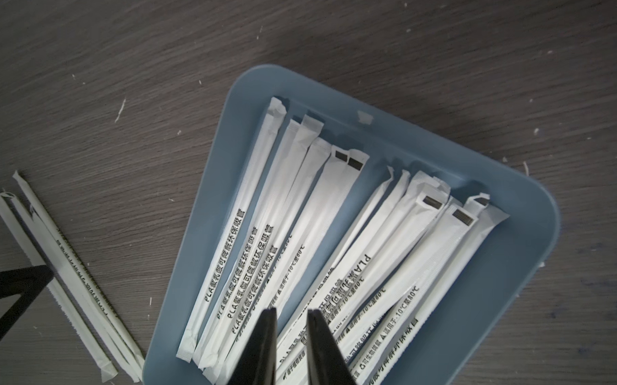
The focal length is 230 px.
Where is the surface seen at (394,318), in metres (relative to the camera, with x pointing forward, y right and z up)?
(0.168, 0.061, -0.084)

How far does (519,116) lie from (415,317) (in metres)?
0.137

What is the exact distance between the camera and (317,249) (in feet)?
0.565

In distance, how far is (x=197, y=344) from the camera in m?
0.203

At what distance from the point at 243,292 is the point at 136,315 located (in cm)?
14.7

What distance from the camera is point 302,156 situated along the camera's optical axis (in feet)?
0.520

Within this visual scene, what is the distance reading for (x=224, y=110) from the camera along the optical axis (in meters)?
0.133

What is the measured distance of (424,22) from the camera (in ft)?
0.468

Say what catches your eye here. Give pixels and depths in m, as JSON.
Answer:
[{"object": "storage box", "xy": [511, 266], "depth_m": 0.134}, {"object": "straws", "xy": [298, 210], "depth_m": 0.168}]

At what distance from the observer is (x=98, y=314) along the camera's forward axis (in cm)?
24.2

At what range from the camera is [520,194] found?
125 mm

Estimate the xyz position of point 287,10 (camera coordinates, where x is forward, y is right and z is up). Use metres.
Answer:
(0.156, -0.015, 0.117)

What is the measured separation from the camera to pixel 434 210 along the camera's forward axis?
0.489 ft

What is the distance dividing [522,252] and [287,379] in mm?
187

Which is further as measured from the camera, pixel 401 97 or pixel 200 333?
pixel 200 333

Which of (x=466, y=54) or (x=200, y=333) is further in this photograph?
(x=200, y=333)

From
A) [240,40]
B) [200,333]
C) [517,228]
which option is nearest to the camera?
[517,228]

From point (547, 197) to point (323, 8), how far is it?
16.0 cm
